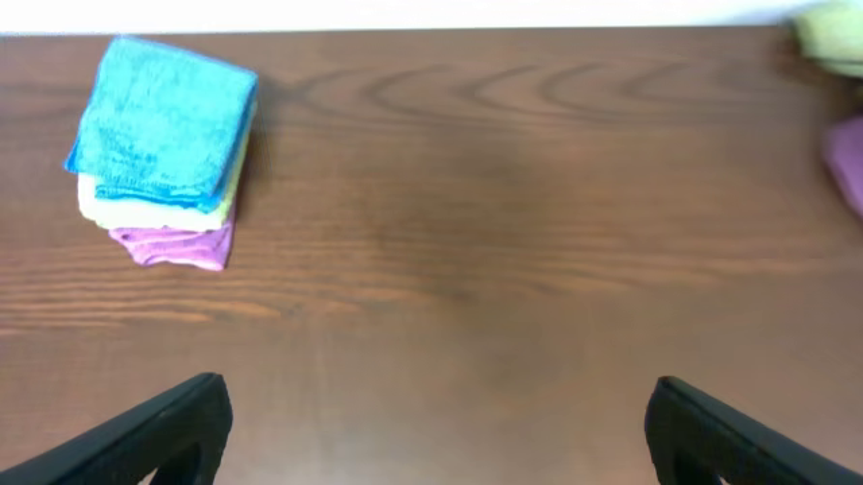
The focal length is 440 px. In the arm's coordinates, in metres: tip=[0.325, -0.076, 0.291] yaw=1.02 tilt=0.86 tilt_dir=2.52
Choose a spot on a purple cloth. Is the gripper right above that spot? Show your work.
Purple cloth: at (166, 244)
Going straight down, the gripper lands at: (401, 418)
Gap right in the image: about -0.214 m
Gap up in the image: about 0.141 m
Image right, in the arm's axes = (cos(yaw), sin(yaw)) = (cos(1.02), sin(1.02)) = (0.523, 0.852)
Image up, in the arm's axes = (-sin(yaw), cos(yaw)) = (-0.852, 0.523)
Move = gap right * image right + gap up * image up = -0.214 * (0.523, 0.852) + 0.141 * (-0.852, 0.523) = (-0.232, -0.109) m
Target = tip + move = (0.325, -0.076) + (-0.232, -0.109) = (0.093, -0.185) m
Length of the move = sqrt((-0.232)^2 + (-0.109)^2) = 0.256 m
Lined up (within 0.02 m)? 0.256 >= 0.02, so no
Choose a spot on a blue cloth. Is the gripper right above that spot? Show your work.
Blue cloth: at (169, 108)
Going straight down, the gripper lands at: (401, 418)
Gap right in the image: about -0.207 m
Gap up in the image: about 0.240 m
Image right, in the arm's axes = (cos(yaw), sin(yaw)) = (cos(1.02), sin(1.02)) = (0.523, 0.852)
Image up, in the arm's axes = (-sin(yaw), cos(yaw)) = (-0.852, 0.523)
Move = gap right * image right + gap up * image up = -0.207 * (0.523, 0.852) + 0.240 * (-0.852, 0.523) = (-0.313, -0.051) m
Target = tip + move = (0.325, -0.076) + (-0.313, -0.051) = (0.012, -0.127) m
Length of the move = sqrt((-0.313)^2 + (-0.051)^2) = 0.317 m
Lined up (within 0.02 m)? 0.317 >= 0.02, so no
